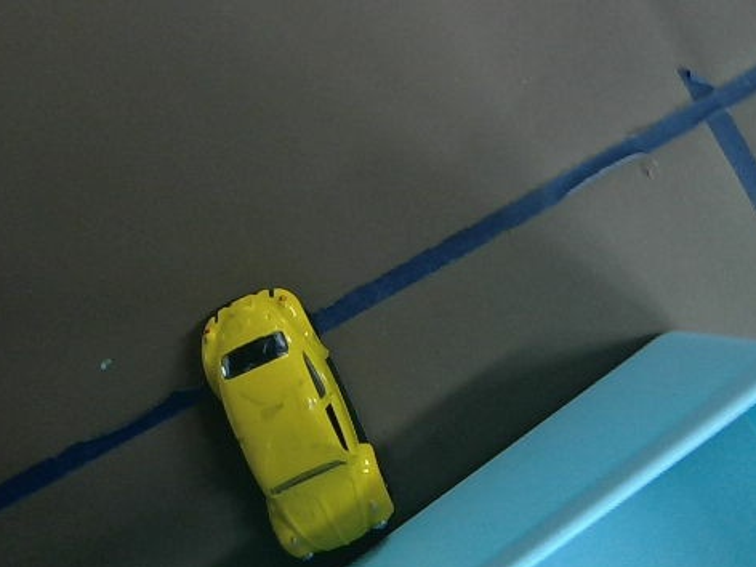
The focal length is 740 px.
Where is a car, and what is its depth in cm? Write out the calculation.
Pixel: (293, 423)
Opposite edges: (239, 298), (347, 543)
Span in the image = √((347 − 239)² + (543 − 298)²) = 268 px
Physical span ≈ 10.1 cm
Distance from the camera = focal length × physical span ÷ span in the image = 740 × 10.1 ÷ 268 = 27.9 cm
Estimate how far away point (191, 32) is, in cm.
30.6
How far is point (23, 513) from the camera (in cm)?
30.3
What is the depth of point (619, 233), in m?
0.309
